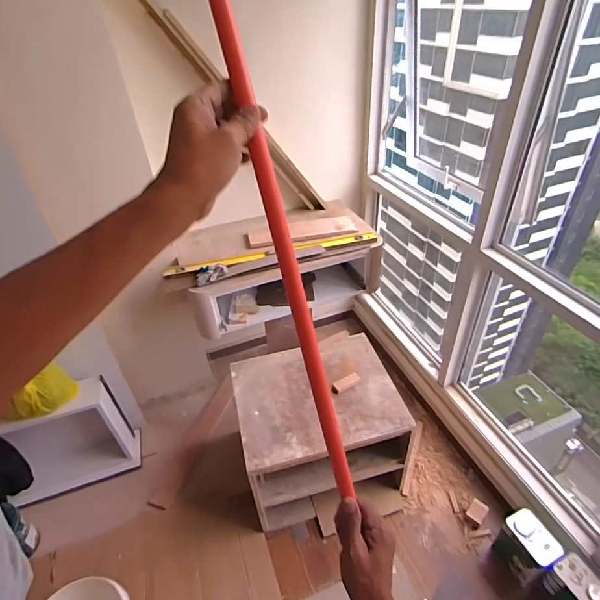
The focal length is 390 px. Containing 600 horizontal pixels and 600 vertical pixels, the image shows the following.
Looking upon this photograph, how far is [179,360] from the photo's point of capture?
217.0 centimetres

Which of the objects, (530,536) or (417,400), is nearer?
(530,536)

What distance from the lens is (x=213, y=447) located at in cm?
187.0

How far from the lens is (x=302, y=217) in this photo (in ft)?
6.572

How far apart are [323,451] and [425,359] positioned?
0.842m

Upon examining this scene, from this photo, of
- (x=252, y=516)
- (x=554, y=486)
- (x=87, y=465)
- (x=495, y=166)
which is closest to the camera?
(x=495, y=166)

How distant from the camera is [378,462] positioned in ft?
5.003

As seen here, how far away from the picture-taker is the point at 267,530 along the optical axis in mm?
1617

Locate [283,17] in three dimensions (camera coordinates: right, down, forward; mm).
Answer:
(-73, -1244, 1718)

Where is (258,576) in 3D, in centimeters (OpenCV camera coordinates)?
(-16.2, 106.7, 150.5)

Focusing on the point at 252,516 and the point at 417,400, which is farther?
the point at 417,400

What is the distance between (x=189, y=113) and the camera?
33.6 centimetres

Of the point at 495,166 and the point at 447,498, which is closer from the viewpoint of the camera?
the point at 495,166

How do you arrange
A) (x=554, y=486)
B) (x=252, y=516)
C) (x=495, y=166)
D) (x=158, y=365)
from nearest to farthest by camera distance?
(x=495, y=166) → (x=554, y=486) → (x=252, y=516) → (x=158, y=365)

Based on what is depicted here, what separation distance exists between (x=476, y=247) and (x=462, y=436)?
0.907 meters

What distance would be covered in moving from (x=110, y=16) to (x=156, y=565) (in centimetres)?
200.3

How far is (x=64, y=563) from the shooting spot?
63.16 inches

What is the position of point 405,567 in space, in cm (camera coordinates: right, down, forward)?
(40.6, 103.1, 150.1)

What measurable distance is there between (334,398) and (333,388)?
55mm

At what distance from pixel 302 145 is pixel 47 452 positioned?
74.92 inches

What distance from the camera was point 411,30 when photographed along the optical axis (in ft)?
5.310

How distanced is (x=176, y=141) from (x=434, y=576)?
68.94 inches

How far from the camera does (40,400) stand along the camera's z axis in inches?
61.03
